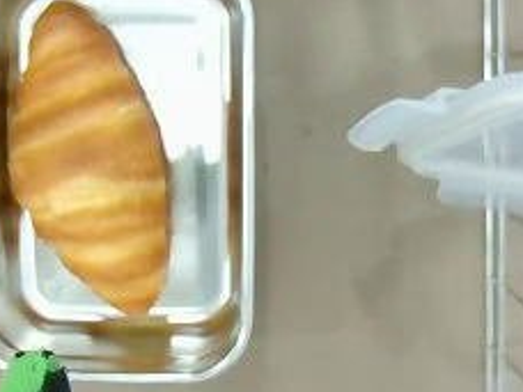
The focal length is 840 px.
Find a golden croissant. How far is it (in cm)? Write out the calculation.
Position in the image: (88, 154)
Endpoints: (89, 10), (89, 285)
Size in pixels = 285 - 10 = 275 px
Real size ≈ 12.5 cm
Distance from the camera = focal length × real size / size in pixels = 840 × 12.5 / 275 = 38.2 cm
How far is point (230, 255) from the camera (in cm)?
40.3
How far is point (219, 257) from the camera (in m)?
0.406
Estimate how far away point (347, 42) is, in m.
0.394
